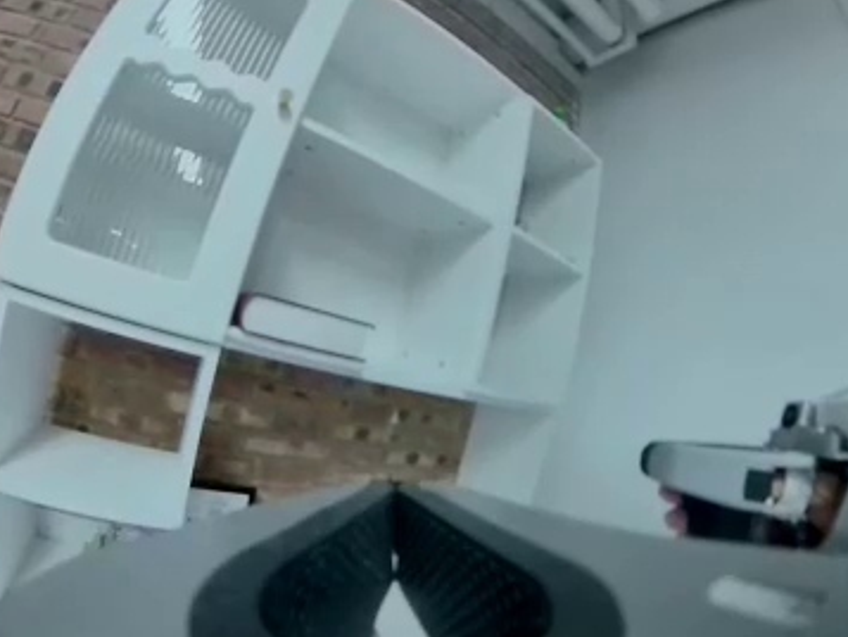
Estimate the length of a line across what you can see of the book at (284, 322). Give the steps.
True size ≈ 17.7 cm
Endpoints: (236, 309), (367, 344)
Apparent size = √((367 - 236)² + (344 - 309)²) = 136 px
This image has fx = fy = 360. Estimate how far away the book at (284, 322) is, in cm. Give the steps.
Distance = focal length × true size / apparent size = 360 × 17.7 / 136 = 46.9 cm
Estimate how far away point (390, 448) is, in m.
0.910
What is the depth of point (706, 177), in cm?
80.8
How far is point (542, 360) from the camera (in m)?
0.813
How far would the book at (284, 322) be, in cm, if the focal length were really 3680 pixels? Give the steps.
Distance = focal length × true size / apparent size = 3680 × 17.7 / 136 = 478.9 cm
